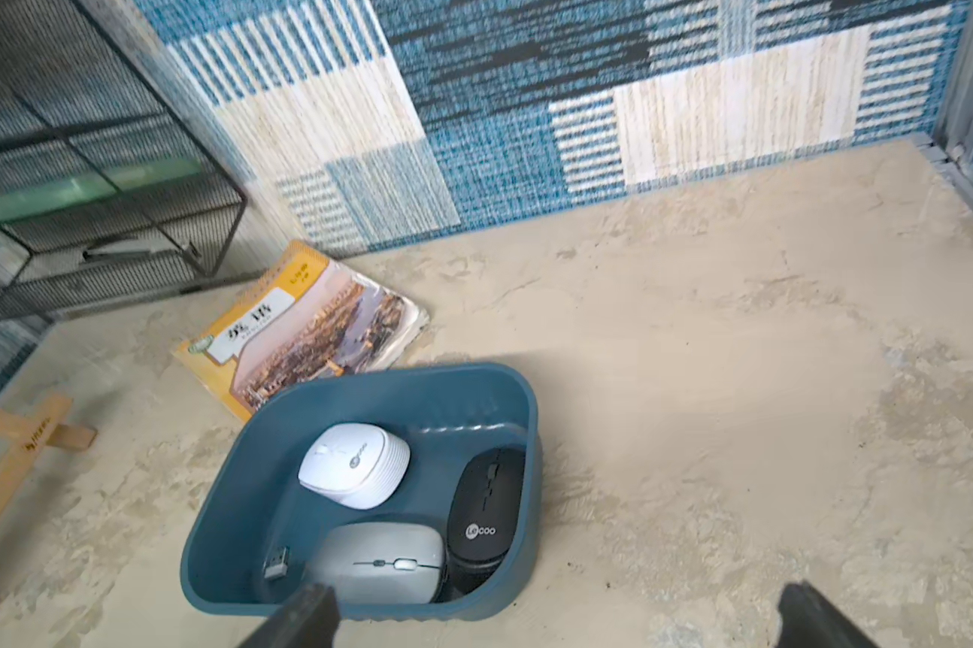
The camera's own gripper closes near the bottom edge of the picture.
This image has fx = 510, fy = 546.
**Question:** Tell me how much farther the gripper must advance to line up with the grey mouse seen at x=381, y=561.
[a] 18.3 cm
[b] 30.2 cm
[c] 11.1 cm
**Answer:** a

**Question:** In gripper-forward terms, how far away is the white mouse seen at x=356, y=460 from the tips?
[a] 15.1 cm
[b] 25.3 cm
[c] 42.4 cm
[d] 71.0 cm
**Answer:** b

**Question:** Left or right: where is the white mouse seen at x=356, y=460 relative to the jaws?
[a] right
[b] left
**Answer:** b

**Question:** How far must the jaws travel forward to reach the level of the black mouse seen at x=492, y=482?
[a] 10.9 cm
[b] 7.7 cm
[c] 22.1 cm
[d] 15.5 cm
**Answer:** c

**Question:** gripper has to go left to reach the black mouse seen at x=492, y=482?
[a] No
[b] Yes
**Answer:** b

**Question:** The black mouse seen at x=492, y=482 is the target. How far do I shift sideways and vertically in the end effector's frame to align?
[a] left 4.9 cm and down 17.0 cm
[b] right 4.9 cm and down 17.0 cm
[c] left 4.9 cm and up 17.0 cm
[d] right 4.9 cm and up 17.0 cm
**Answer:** a

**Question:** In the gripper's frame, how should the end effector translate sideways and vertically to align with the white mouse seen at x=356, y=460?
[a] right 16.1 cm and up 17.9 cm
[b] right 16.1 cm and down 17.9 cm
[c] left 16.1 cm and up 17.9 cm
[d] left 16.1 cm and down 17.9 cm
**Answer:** d

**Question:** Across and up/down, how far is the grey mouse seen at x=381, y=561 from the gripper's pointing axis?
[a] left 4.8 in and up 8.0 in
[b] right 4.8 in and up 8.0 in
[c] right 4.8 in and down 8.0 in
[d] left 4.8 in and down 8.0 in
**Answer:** d

